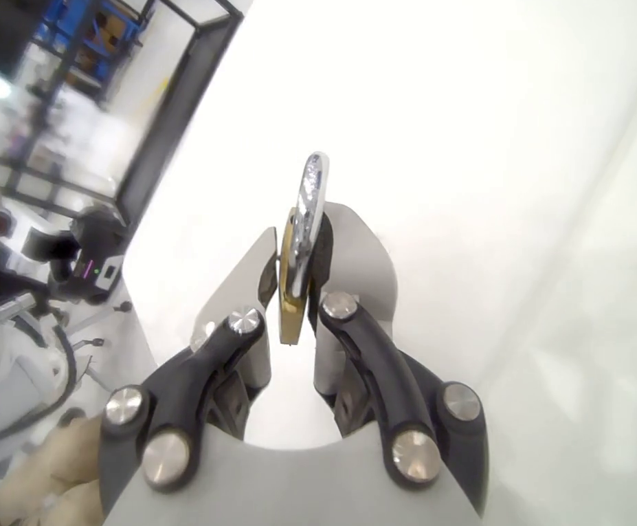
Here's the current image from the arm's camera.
Input: What is the Euclidean distance between the lock seen at (290,296) and the spot at (362,216)? Reply in plain English.
Output: Straight-line distance, the lock seen at (290,296) to the spot at (362,216): 0.116 m.
Input: Give me the depth of the lock seen at (290,296). Answer in a sentence.
Output: The depth at the lock seen at (290,296) is 0.092 m.
Input: What is the depth value of the spot at (589,411)? Answer in a sentence.
Output: The depth at the spot at (589,411) is 0.115 m.
Input: Give me the depth of the spot at (362,216). Answer in a sentence.
Output: Looking through the camera, the spot at (362,216) is about 0.197 m away.
Input: Need the farther of the spot at (552,152) and the spot at (336,201) from the camera. Answer in a sentence.
Output: In this photo, of the spot at (552,152) and the spot at (336,201), the more distant one is the spot at (336,201).
Input: Is the camera more than 0.2 m away from the spot at (168,321)? Yes or no?
Output: Yes.
